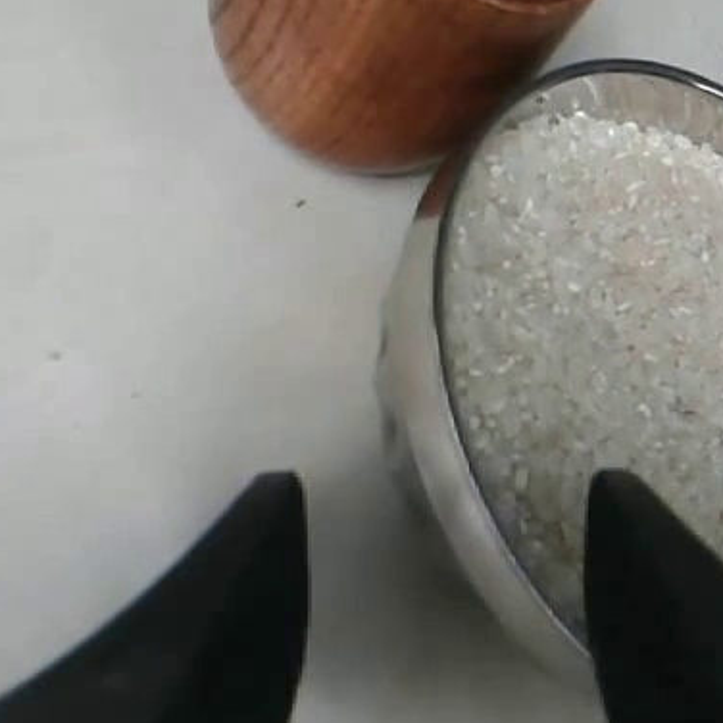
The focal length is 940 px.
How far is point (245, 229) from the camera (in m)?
0.220
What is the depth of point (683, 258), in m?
0.221
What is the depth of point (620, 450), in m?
0.183
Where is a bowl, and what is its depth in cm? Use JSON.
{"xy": [372, 56], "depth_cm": 18.5}
